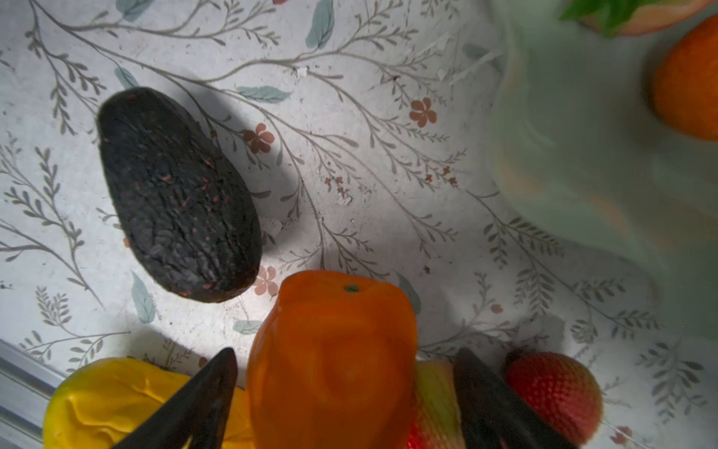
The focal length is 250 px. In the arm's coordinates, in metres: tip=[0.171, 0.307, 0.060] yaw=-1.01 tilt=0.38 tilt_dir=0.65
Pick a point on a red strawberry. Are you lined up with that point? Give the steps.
Red strawberry: pixel (549, 379)
Where the gripper would land: (346, 303)
Gap right in the image: about 0.097 m
Gap up in the image: about -0.023 m
Image right, in the arm's axes = (cos(yaw), sin(yaw)) = (cos(-1.01), sin(-1.01)) = (0.532, -0.847)
Image up, in the arm's axes = (-sin(yaw), cos(yaw)) = (0.847, 0.532)
Move = gap right * image right + gap up * image up = 0.097 * (0.532, -0.847) + (-0.023) * (0.847, 0.532) = (0.032, -0.094) m
New position = tip + move = (0.171, 0.307) + (0.032, -0.094) = (0.203, 0.213) m
Distance to move = sqrt(0.032^2 + (-0.094)^2) = 0.099 m
Lined up (within 0.02 m)? 0.099 >= 0.02, so no
